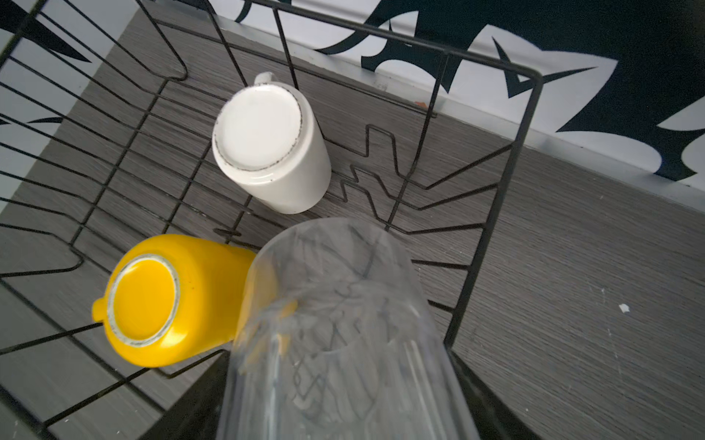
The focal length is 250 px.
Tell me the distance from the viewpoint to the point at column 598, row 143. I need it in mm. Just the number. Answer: 263
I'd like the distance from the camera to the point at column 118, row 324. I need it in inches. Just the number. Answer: 5.8
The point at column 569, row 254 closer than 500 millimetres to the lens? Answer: Yes.
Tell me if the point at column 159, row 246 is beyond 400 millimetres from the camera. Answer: No.
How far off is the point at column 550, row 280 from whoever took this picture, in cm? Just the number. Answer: 23.5
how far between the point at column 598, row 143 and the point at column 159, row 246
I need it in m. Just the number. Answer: 0.416
